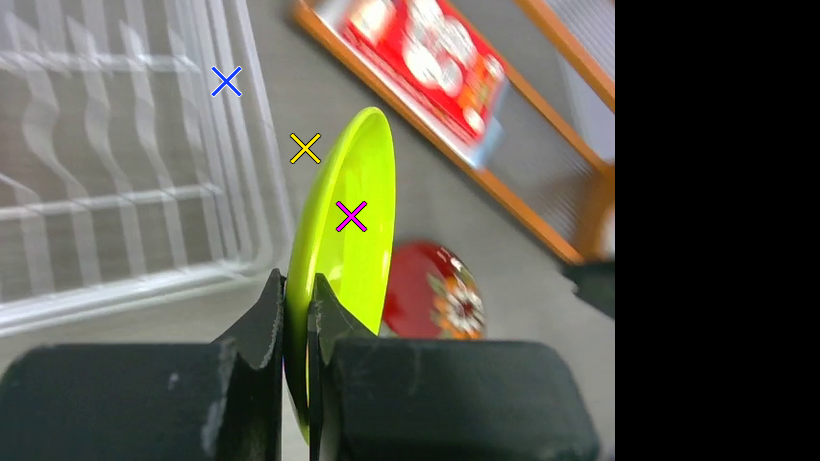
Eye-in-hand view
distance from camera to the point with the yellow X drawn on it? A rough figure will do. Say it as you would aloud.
Thirty-eight centimetres.
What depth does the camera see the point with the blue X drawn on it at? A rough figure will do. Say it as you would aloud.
Thirty-five centimetres.
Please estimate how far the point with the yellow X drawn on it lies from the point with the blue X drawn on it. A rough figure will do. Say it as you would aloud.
Ten centimetres.
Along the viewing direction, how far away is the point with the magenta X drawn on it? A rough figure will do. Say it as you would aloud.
Twenty-two centimetres.
